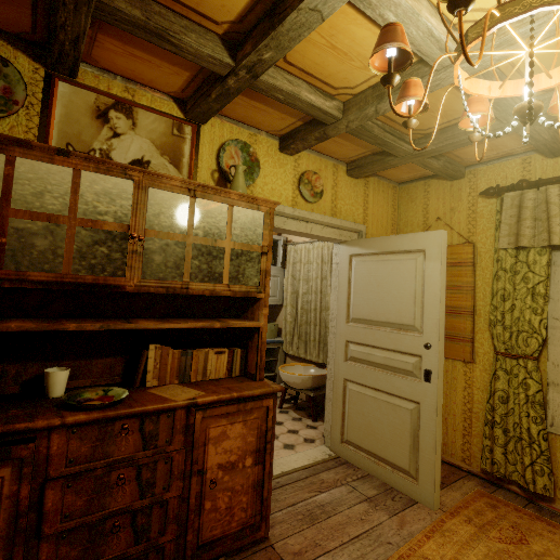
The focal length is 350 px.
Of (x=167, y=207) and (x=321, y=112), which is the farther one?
(x=321, y=112)

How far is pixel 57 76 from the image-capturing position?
2072mm

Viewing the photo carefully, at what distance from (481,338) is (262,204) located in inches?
94.1

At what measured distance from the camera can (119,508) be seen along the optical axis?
5.75 feet

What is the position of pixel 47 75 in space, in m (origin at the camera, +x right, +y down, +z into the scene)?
(-1.37, -1.21, 2.05)

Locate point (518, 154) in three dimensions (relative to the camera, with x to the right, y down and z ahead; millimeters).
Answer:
(2135, -1129, 2986)

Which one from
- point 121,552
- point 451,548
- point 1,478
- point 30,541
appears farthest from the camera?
point 451,548

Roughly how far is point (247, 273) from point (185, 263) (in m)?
0.43

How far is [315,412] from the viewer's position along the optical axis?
4.34m

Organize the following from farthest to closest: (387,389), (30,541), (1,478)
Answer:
1. (387,389)
2. (30,541)
3. (1,478)

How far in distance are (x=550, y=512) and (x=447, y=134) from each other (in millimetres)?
3023

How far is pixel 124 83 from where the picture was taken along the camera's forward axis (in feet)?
7.51

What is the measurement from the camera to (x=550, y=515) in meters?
2.64

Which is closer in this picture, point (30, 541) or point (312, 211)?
point (30, 541)

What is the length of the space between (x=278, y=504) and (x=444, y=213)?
3.05 metres

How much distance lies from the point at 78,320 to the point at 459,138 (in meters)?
2.85

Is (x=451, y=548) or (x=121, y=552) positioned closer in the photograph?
(x=121, y=552)

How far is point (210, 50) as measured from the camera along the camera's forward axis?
71.1 inches

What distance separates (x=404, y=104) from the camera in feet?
5.13

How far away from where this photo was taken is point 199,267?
213 cm

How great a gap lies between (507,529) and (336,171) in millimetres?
3162

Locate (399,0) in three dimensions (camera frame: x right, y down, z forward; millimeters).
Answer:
(499, -1169, 1387)

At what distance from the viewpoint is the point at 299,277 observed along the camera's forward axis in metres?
5.21
